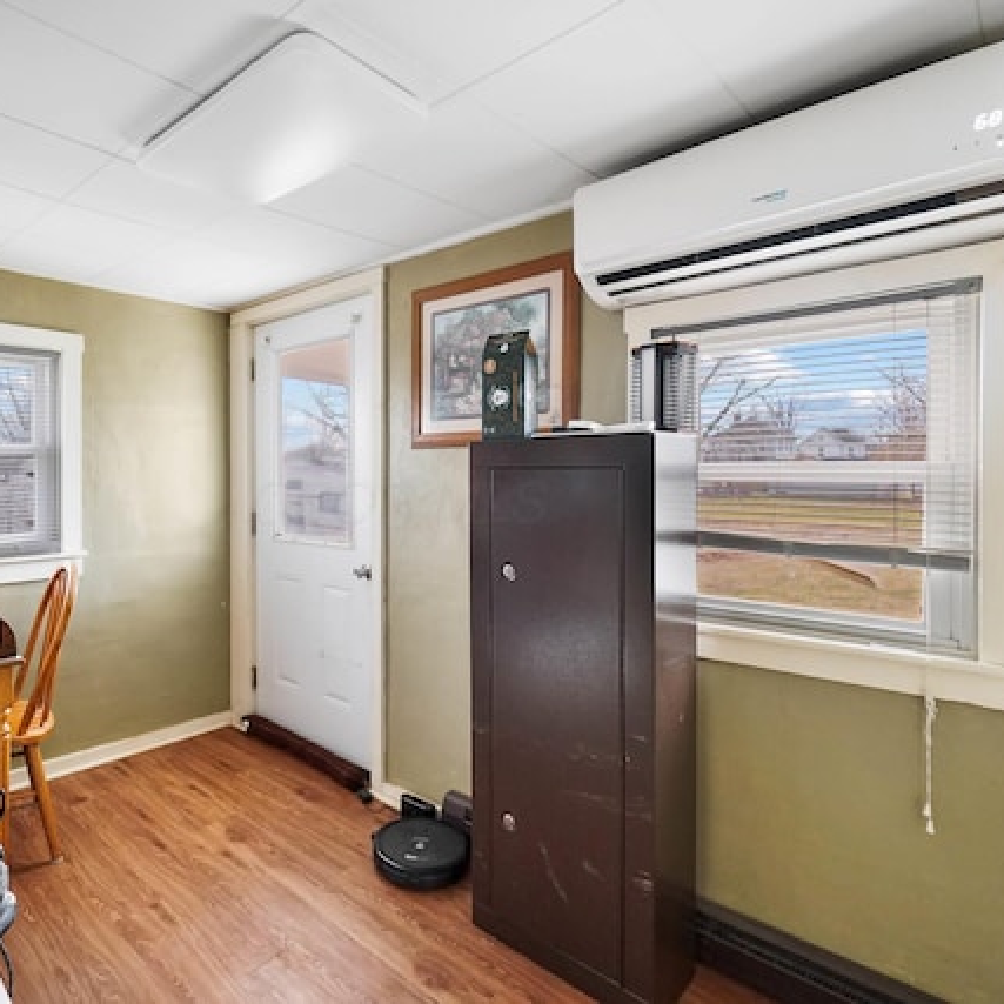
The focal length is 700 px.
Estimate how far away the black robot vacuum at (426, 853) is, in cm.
244.9
